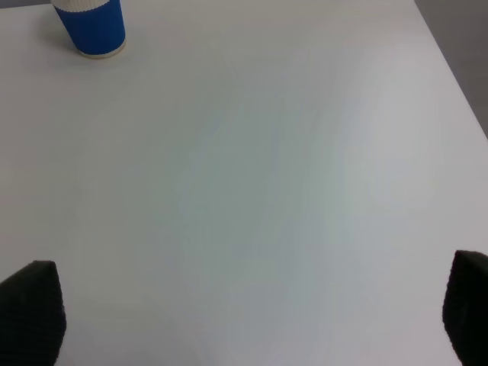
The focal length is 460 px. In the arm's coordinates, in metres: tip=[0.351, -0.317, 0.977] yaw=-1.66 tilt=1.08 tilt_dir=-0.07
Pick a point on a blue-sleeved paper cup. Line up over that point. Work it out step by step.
Blue-sleeved paper cup: at (91, 27)
Going straight down, the gripper lands: below the picture
Error right in the picture ≈ -0.160 m
Error up in the picture ≈ 0.373 m
Picture right, in the arm's axes = (cos(yaw), sin(yaw)) = (cos(-1.66), sin(-1.66)) = (-0.089, -0.996)
Picture up, in the arm's axes = (-sin(yaw), cos(yaw)) = (0.996, -0.089)
Move = error right · picture right + error up · picture up = -0.160 · (-0.089, -0.996) + 0.373 · (0.996, -0.089) = (0.386, 0.126) m
New position = tip + move = (0.351, -0.317) + (0.386, 0.126) = (0.737, -0.191) m
Distance to move = √(0.386² + 0.126²) = 0.406 m
Lined up before the move (within 0.02 m)? 0.406 ≥ 0.02, so no
